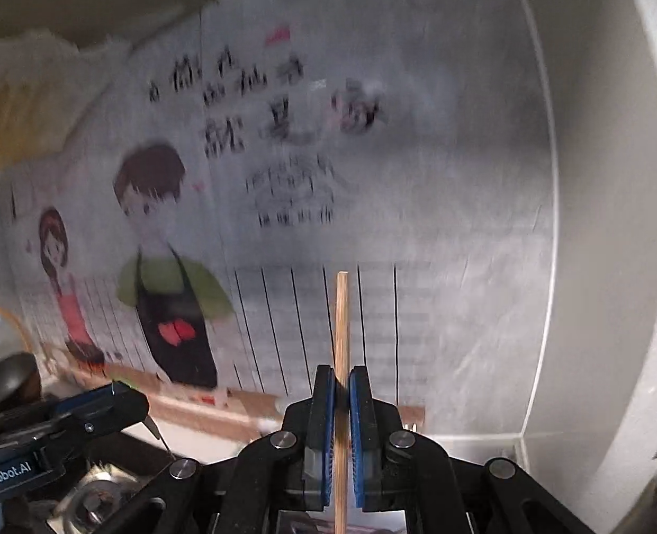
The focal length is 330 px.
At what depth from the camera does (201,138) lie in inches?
14.92

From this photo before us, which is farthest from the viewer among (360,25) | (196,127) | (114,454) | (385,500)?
(114,454)

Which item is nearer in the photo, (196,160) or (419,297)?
(419,297)

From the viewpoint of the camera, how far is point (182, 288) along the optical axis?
45.8cm

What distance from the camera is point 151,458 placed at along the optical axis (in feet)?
1.499

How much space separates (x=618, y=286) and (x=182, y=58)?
0.543 meters

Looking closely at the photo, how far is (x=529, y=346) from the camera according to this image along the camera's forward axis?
13.08 inches

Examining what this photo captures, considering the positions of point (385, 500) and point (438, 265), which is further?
point (438, 265)

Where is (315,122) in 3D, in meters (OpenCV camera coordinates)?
(-0.015, -0.159, 0.335)

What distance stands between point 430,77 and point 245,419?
0.558m

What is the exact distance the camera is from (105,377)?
2.062 ft

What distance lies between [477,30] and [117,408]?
1.443 feet

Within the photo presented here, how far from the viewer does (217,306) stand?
0.446 metres

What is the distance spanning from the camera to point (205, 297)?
44.8 centimetres

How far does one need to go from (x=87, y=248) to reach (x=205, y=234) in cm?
32.6

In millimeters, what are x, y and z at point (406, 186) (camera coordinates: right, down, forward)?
(81, -85, 328)

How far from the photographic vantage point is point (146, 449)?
479 millimetres
